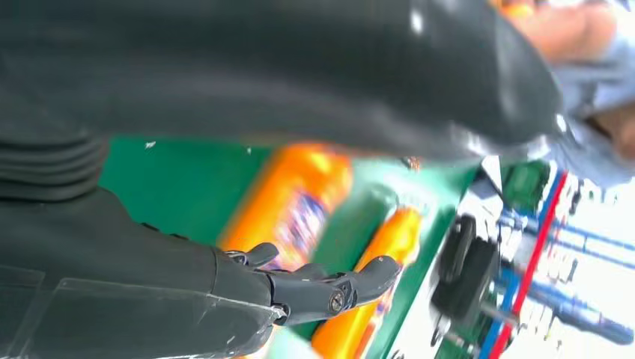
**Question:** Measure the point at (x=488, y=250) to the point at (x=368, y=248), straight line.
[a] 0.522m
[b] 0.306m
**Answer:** a

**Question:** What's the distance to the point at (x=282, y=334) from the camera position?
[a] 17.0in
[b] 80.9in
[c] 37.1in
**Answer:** a

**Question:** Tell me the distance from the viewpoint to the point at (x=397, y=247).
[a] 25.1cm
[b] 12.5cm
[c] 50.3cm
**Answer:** c

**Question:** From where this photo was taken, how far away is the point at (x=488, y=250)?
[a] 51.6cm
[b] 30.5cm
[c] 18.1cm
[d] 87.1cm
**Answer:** d

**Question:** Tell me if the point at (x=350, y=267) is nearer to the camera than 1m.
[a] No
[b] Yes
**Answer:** b

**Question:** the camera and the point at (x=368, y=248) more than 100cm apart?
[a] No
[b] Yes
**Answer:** a

